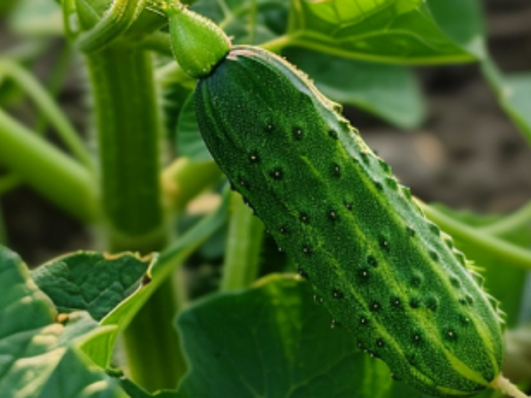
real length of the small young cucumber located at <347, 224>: 93 mm
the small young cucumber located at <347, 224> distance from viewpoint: 384 mm
